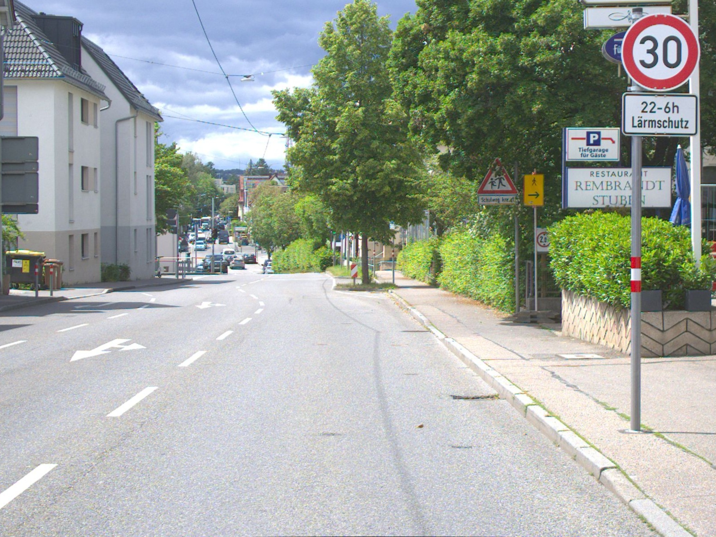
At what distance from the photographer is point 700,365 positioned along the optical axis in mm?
18292

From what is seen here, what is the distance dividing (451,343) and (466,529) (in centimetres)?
1715

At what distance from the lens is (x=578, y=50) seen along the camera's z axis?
27076mm

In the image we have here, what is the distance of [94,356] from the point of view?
69.6 ft

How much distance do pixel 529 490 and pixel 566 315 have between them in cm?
2025

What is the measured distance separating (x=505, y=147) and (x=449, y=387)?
15.1m

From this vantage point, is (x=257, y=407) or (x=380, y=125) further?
(x=380, y=125)

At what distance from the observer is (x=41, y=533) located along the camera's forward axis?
8305 mm

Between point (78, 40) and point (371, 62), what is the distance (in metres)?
13.4

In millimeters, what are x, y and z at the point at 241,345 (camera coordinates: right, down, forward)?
(-1831, 1209, 24202)

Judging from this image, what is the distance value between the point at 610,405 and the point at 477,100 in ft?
48.4

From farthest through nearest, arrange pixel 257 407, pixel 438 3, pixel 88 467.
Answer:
1. pixel 438 3
2. pixel 257 407
3. pixel 88 467

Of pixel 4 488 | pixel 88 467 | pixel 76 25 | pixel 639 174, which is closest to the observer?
pixel 4 488

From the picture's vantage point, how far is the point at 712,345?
1925cm

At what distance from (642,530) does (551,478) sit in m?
2.02

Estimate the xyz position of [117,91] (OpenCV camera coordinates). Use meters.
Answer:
(-10.75, -7.89, 68.64)

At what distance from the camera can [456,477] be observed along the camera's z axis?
34.2 ft

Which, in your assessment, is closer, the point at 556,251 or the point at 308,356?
the point at 308,356

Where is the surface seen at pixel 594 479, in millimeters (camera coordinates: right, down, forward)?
(1621, 1433, 10491)

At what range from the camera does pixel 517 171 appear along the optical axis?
3086 cm

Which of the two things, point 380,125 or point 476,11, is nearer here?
point 476,11

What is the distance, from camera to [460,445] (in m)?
12.2

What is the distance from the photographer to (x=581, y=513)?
9145mm
